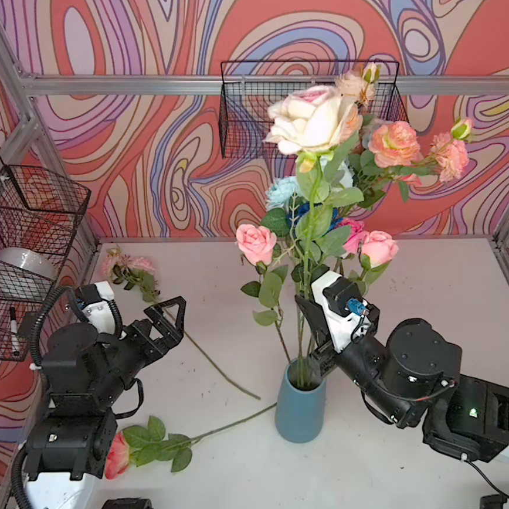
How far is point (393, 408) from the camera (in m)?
0.469
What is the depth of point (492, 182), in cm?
115.7
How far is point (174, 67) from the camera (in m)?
0.920
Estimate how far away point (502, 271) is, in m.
1.191
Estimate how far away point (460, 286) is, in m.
1.135
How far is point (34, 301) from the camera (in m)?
0.768
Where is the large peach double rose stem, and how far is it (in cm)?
(395, 152), 66.7 cm
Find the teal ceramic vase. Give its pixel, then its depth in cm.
(299, 418), 89.1 cm
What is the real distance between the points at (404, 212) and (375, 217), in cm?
8.5
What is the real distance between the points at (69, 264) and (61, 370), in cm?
76.8
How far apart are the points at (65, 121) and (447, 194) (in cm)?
99.0
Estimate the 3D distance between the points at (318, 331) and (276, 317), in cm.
16.5
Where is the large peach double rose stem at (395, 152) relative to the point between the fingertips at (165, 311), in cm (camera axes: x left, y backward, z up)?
-36.6, 3.6, 25.0
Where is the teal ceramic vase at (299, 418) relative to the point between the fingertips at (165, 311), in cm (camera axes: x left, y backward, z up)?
-22.7, -18.8, -23.5
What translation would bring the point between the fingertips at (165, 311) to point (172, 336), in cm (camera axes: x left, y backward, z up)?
-3.4, 9.5, -2.9
